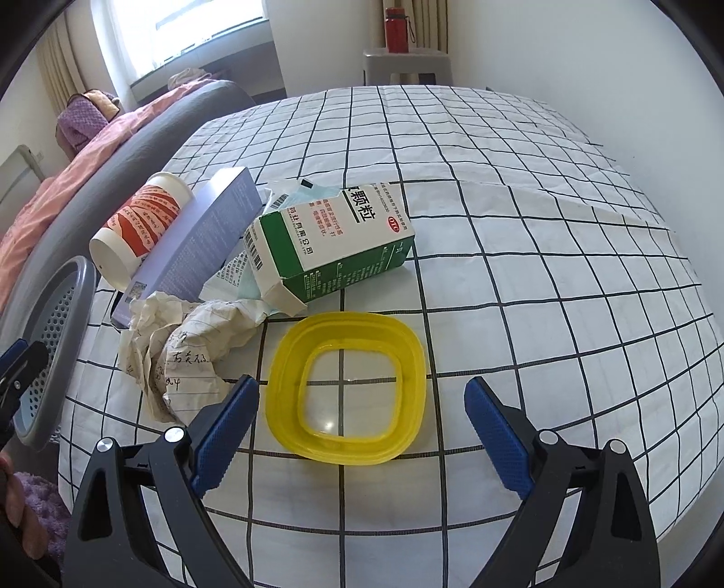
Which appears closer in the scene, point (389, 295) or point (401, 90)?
point (389, 295)

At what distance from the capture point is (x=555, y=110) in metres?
0.35

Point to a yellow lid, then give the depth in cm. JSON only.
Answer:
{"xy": [345, 391], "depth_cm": 13.4}

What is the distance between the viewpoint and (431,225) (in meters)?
0.19

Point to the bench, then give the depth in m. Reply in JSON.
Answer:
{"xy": [520, 281], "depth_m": 0.157}

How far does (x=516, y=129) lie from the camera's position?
282mm

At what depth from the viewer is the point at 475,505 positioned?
0.10 metres

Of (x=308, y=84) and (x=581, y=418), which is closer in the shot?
(x=581, y=418)

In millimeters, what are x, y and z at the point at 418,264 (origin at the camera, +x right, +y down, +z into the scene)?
(35, -24, 171)

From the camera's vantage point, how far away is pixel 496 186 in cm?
20.1

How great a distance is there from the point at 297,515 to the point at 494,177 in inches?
11.19

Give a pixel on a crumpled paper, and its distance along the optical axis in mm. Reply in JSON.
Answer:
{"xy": [180, 357], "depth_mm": 105}

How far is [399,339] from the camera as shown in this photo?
0.463ft

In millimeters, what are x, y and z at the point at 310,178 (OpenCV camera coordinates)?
(-47, -113, 232)

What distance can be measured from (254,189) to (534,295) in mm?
222

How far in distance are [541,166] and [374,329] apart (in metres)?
0.26

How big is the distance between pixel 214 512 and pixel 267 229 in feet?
0.49

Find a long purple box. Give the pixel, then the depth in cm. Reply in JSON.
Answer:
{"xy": [198, 239], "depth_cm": 16.0}

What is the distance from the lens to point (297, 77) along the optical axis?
1364mm

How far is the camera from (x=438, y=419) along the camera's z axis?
0.395ft

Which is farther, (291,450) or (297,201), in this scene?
(297,201)
